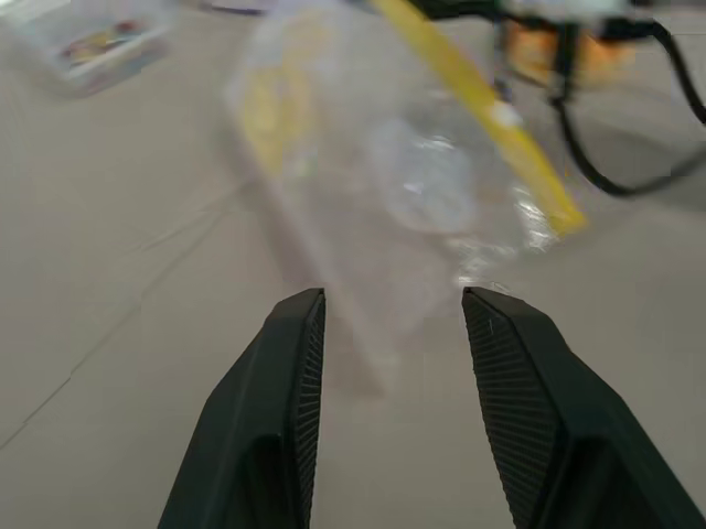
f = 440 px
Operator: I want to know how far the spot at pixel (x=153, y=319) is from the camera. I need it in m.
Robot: 0.23 metres
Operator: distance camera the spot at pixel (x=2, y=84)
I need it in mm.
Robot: 357 millimetres
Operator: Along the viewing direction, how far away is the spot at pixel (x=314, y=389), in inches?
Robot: 3 inches
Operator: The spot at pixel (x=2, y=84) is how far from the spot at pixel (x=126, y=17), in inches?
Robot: 5 inches
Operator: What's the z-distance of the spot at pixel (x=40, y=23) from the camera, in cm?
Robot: 35 centimetres
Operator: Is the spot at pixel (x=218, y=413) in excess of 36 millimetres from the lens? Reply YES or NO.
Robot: YES
